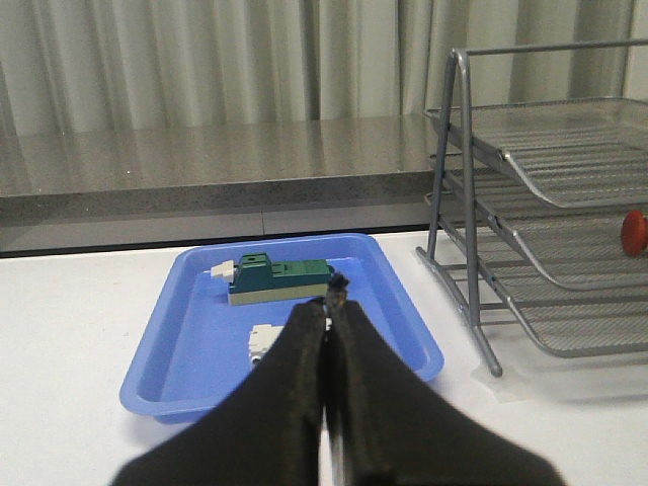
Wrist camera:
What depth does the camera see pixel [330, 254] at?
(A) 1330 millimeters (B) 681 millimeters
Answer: B
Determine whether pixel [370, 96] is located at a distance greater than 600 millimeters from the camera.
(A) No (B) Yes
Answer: B
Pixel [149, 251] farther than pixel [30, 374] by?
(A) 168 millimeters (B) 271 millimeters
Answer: B
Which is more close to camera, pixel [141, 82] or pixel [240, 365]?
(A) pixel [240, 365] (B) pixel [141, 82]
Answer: A
